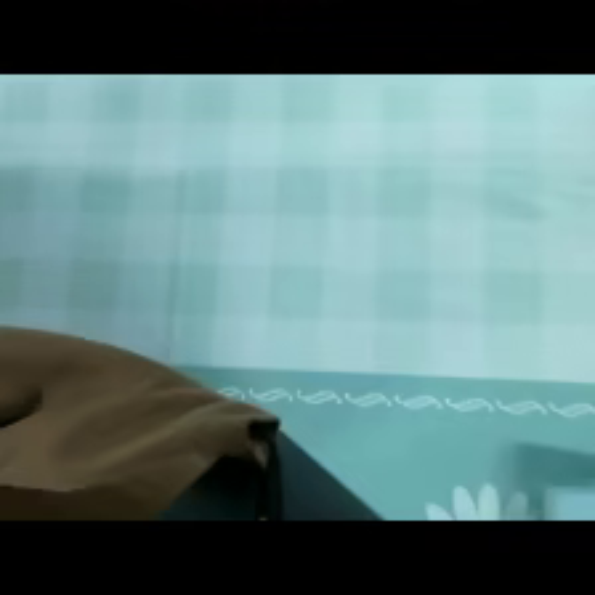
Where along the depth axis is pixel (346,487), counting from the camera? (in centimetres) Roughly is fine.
It's roughly 44 centimetres from the lens.
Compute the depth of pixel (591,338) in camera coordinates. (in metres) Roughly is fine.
Roughly 0.44 metres from the viewpoint.
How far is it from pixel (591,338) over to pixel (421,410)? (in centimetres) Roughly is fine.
It's about 13 centimetres.
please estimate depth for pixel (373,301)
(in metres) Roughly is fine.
0.46 metres or so.
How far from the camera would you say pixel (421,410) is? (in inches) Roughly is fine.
Looks like 17 inches.
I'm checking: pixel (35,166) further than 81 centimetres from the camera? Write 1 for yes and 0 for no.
0
